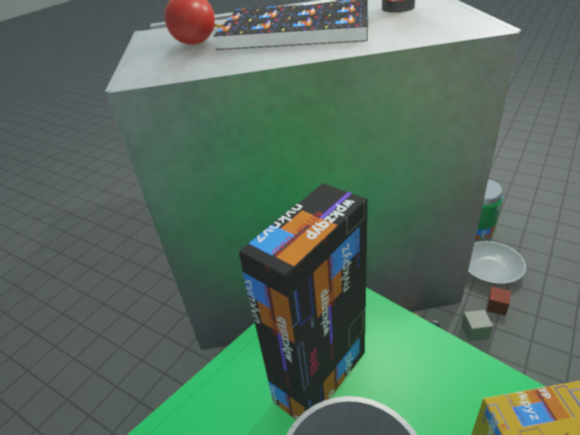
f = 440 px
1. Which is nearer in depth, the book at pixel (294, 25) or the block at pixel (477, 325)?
book
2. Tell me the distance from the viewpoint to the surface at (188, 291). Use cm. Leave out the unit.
65.4
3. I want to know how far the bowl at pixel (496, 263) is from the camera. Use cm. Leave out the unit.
82.8
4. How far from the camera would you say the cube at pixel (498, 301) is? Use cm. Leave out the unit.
72.6
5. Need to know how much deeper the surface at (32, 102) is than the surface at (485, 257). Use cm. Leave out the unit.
90.8
